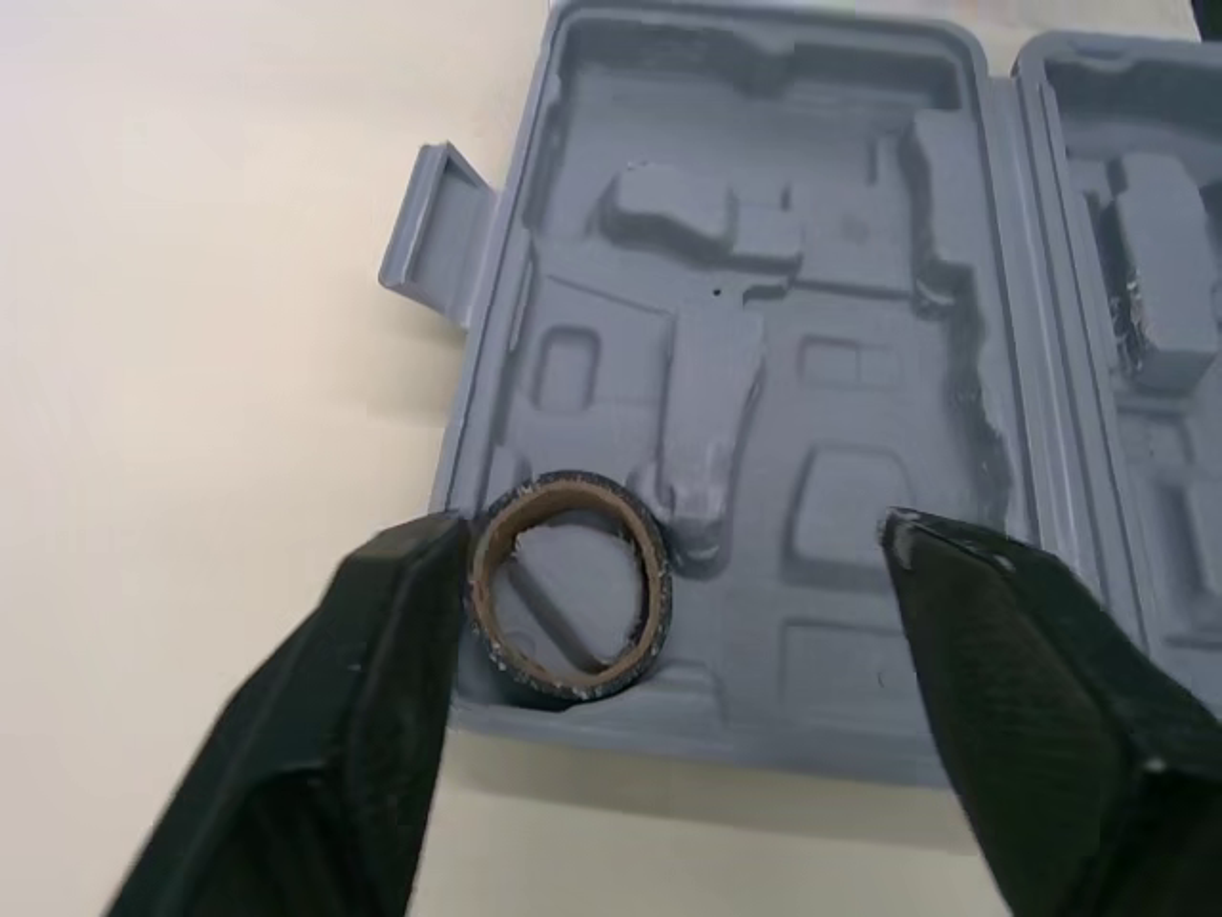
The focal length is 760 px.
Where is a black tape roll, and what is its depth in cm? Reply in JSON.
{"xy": [537, 501], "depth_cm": 15.1}
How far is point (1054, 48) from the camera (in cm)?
20.1
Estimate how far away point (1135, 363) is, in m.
0.17
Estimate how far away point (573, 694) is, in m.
0.13
